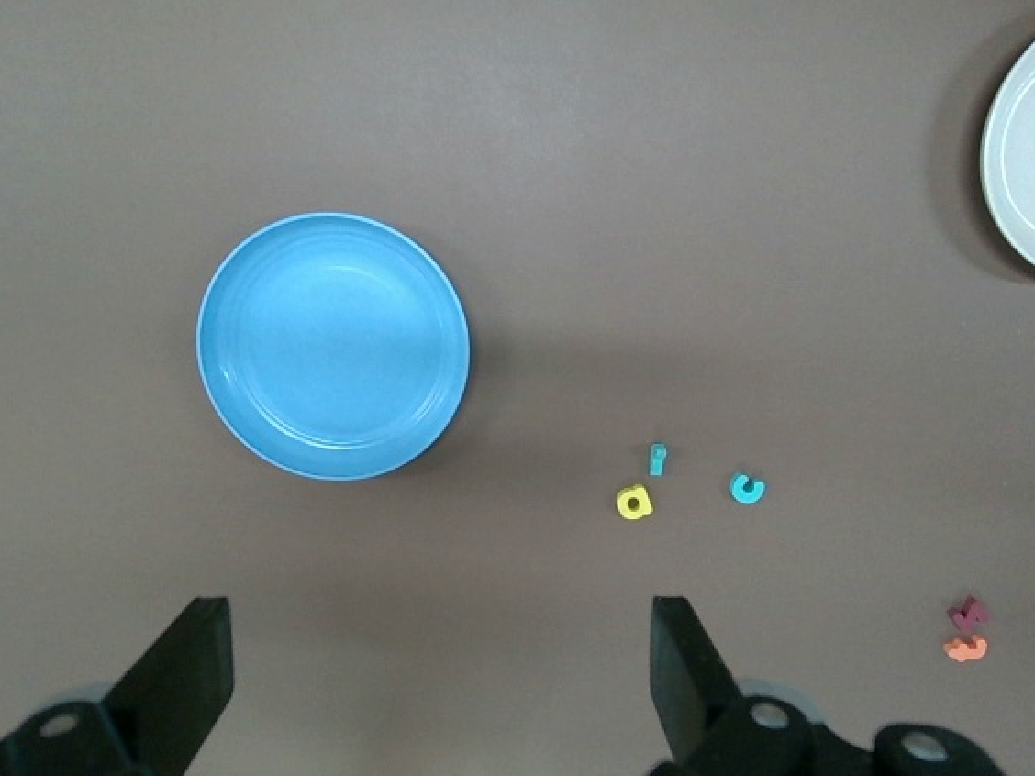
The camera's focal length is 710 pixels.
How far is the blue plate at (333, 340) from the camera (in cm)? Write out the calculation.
Real span ~ 19.8 cm
Edges: (197, 346), (468, 346)
Span in pixels = 468 - 197 = 271 px
Distance = focal length * real span / span in pixels = 710 * 19.8 / 271 = 51.9 cm
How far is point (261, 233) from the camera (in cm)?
49.8
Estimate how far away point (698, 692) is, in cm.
11.4
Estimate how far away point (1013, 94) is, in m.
0.483
